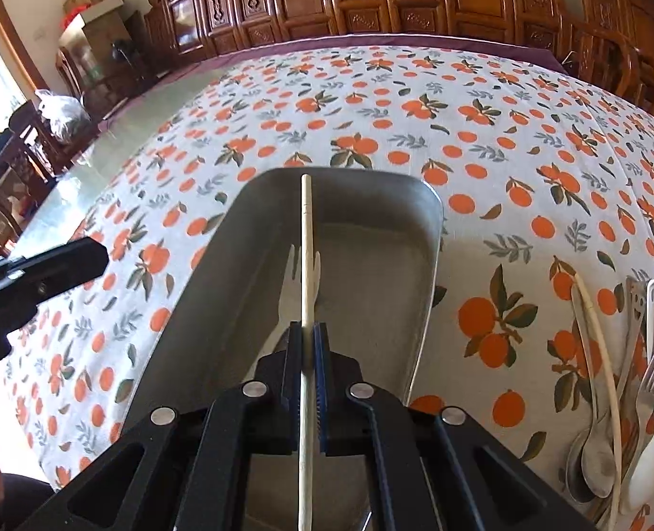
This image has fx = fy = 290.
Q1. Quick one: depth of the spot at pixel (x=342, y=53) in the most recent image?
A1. roughly 18 inches

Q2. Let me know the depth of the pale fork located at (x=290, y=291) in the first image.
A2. roughly 7 inches

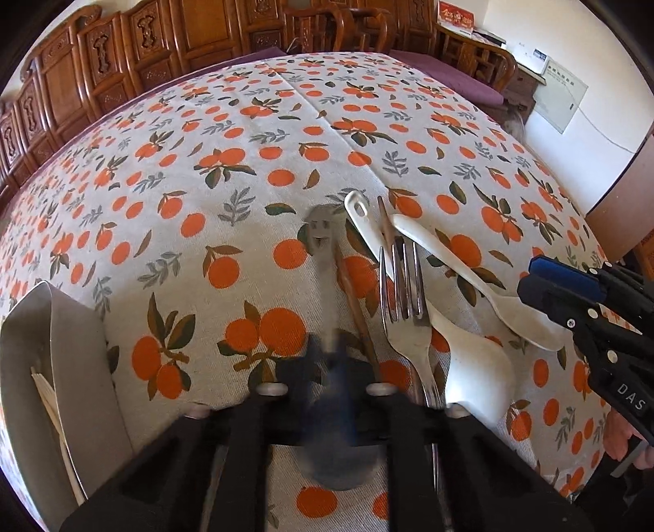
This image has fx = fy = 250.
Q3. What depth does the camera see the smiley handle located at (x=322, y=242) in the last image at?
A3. roughly 6 inches

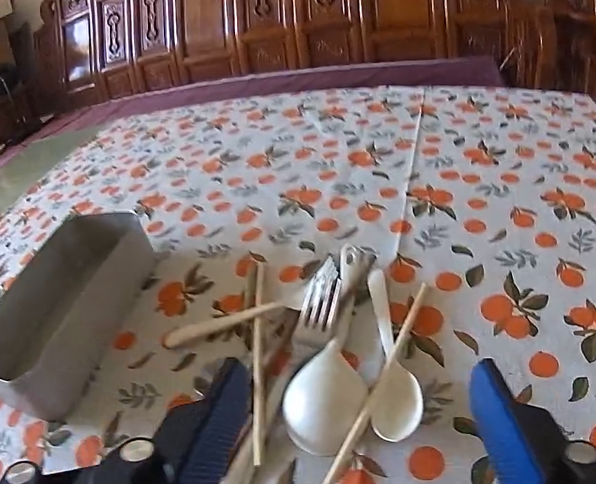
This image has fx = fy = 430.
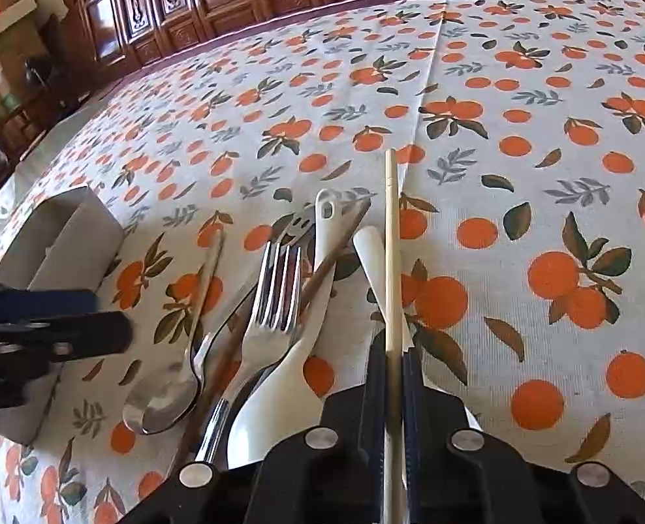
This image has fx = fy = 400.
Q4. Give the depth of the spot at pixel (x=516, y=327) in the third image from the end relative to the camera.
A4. roughly 5 inches

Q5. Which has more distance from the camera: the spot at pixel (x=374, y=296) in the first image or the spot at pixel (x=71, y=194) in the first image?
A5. the spot at pixel (x=71, y=194) in the first image

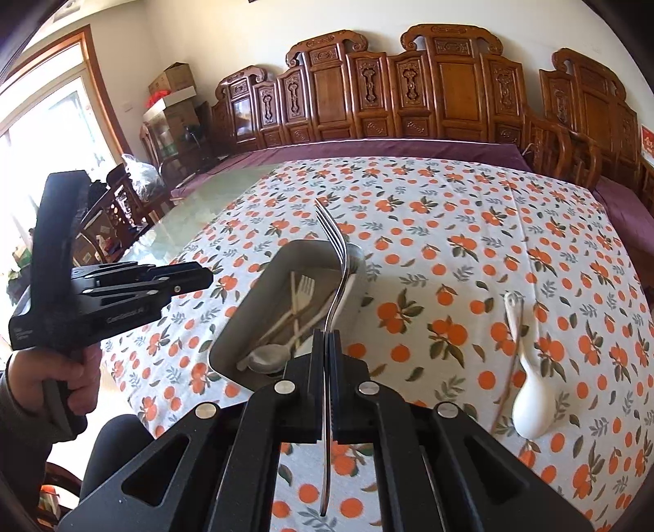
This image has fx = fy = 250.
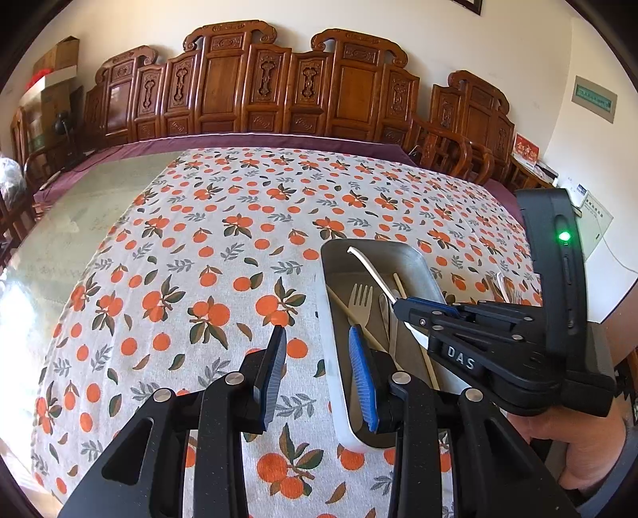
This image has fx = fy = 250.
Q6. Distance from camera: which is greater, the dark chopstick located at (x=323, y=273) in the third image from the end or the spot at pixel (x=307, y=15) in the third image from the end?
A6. the spot at pixel (x=307, y=15) in the third image from the end

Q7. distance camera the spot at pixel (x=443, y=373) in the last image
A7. roughly 9 inches

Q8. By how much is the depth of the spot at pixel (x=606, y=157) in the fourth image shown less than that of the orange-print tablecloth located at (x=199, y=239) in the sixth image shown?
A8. 5 inches

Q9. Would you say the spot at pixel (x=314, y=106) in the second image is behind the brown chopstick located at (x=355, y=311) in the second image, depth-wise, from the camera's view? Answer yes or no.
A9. yes

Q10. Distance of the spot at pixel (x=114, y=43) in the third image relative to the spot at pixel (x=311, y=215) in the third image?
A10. roughly 64 inches

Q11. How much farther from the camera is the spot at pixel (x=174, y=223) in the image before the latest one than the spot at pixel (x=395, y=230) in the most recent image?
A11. 12 inches

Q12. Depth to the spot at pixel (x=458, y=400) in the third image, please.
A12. roughly 9 inches

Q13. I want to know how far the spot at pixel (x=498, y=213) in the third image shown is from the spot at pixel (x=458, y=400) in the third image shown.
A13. roughly 8 inches

